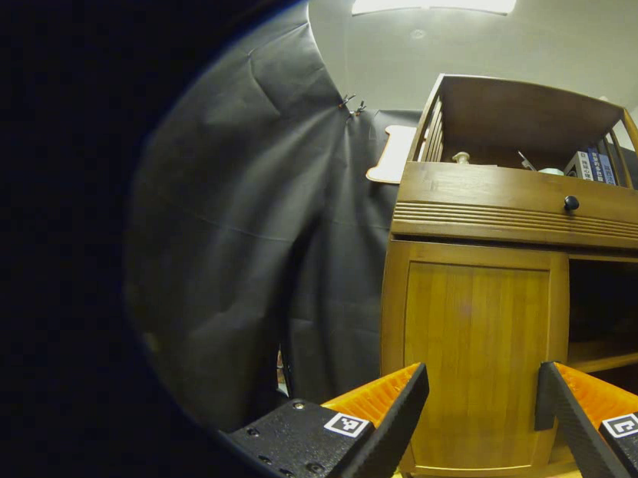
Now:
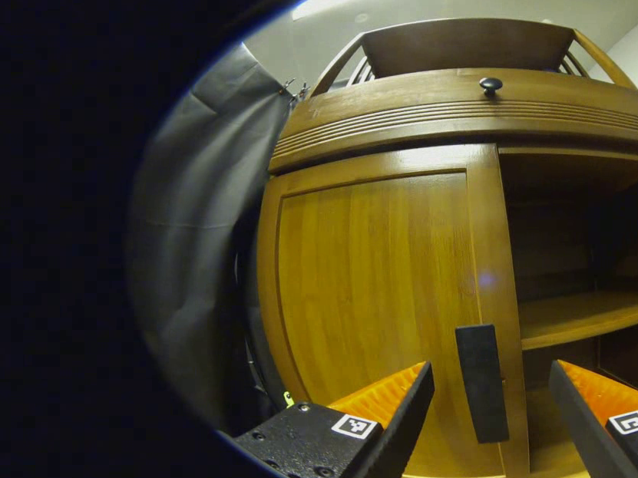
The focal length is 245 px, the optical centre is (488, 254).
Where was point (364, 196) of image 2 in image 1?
[484, 278]
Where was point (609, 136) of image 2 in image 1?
[634, 247]
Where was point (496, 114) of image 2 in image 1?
[570, 229]
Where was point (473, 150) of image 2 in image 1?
[554, 257]
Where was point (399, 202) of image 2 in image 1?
[507, 286]
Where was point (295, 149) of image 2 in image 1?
[418, 220]
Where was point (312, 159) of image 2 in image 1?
[436, 236]
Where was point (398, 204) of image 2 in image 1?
[507, 287]
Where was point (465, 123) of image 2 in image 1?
[551, 235]
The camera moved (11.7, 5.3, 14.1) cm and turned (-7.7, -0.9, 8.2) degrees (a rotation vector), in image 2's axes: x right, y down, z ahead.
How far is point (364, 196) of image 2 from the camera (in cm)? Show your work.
Match in image 1: (484, 278)
Lens distortion: too large to triangulate
Depth ≈ 20.3 cm
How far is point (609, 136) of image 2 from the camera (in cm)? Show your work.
Match in image 1: (634, 247)
Lens distortion: too large to triangulate
Depth ≈ 23.0 cm
